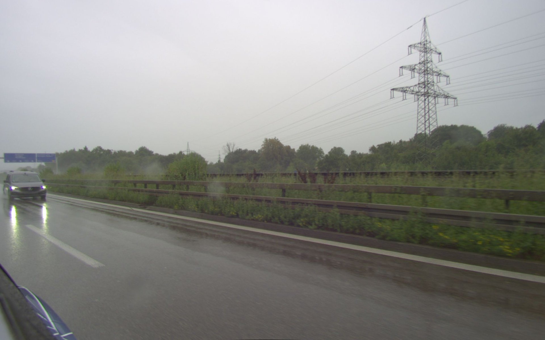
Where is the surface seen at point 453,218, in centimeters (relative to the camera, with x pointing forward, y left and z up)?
(546, -357, -94)

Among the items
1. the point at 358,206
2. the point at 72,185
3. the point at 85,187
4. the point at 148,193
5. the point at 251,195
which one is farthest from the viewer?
the point at 72,185

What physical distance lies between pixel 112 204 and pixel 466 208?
16182 mm

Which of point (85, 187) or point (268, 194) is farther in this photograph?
point (85, 187)

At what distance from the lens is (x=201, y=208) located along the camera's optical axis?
10659mm

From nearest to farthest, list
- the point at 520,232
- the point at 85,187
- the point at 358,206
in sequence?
the point at 520,232, the point at 358,206, the point at 85,187

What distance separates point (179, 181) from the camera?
14633 millimetres

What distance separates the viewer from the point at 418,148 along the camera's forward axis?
7023 centimetres

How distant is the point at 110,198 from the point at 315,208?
1306 centimetres

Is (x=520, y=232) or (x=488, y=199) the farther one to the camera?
(x=488, y=199)

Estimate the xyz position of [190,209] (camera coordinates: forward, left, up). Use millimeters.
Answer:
(11100, 3055, -1541)

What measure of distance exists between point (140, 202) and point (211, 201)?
529cm

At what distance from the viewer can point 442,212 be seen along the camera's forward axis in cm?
556

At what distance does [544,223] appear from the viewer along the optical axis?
4.60 m

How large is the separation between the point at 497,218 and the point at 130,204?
14.1 metres

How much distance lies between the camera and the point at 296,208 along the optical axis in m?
7.89

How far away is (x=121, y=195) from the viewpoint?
1524 cm

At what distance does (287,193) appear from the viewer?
865 centimetres

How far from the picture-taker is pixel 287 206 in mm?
8117

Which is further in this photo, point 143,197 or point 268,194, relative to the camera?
point 143,197

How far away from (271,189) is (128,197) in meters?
9.44

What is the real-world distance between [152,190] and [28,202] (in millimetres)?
11278

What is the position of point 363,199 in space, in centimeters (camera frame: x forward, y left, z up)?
(684, -229, -71)
